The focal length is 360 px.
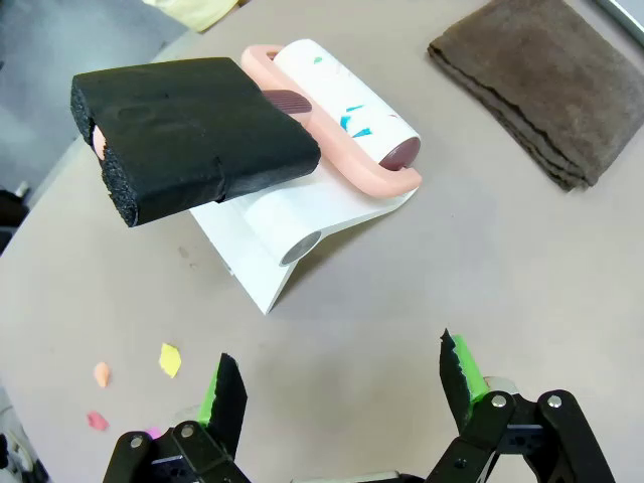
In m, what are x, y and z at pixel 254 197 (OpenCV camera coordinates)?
(-0.032, -0.027, 0.154)

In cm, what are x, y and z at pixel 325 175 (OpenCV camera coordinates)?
(-0.2, -4.2, 17.5)

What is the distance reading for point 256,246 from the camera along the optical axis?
0.666 feet

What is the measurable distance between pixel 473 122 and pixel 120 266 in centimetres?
29.6

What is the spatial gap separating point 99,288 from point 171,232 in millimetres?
87

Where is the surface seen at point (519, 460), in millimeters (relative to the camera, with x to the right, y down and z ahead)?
(136, 143, 208)

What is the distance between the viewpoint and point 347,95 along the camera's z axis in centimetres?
19.0

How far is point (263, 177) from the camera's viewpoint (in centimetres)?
13.7

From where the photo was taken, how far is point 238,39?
0.27 meters

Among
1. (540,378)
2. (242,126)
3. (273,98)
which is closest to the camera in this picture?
(242,126)

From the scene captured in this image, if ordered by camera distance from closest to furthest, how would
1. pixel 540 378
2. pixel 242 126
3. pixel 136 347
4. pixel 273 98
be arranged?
pixel 242 126, pixel 273 98, pixel 540 378, pixel 136 347

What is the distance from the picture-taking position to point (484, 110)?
0.24 m

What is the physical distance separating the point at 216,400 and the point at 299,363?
0.13m

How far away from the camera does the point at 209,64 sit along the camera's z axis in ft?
0.49

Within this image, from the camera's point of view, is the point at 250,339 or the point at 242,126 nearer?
the point at 242,126

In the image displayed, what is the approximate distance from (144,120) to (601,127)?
0.30 m

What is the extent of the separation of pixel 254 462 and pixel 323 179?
0.20 meters

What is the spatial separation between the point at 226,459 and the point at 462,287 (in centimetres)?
18.9

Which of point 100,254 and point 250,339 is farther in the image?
point 100,254

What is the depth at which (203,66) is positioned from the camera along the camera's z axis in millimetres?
146

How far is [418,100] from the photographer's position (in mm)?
245

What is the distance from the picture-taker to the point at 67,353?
0.27 metres

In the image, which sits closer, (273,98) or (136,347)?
(273,98)
